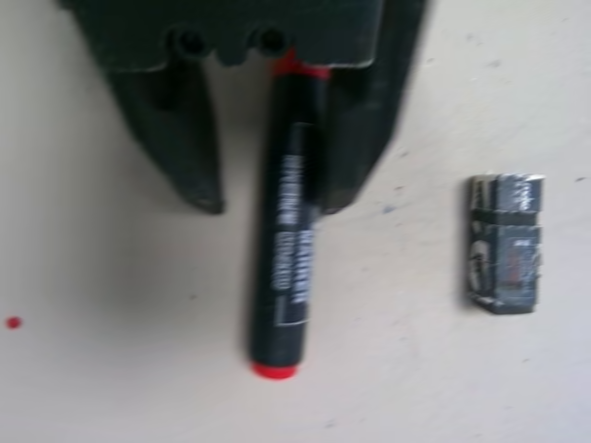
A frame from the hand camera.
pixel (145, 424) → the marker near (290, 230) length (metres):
0.08
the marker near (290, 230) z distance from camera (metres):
0.11
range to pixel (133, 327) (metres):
0.12
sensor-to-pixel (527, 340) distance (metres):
0.13
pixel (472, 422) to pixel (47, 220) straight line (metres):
0.16
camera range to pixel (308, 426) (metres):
0.13
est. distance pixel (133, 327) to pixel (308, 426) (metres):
0.07
